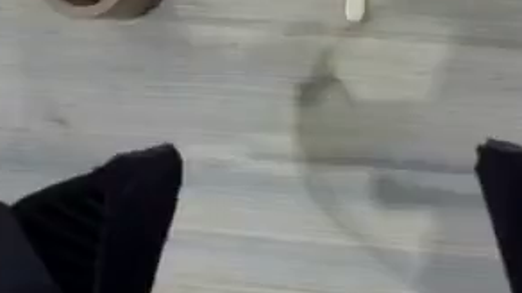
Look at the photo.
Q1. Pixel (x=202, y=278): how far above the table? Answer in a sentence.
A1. It's 0 mm up.

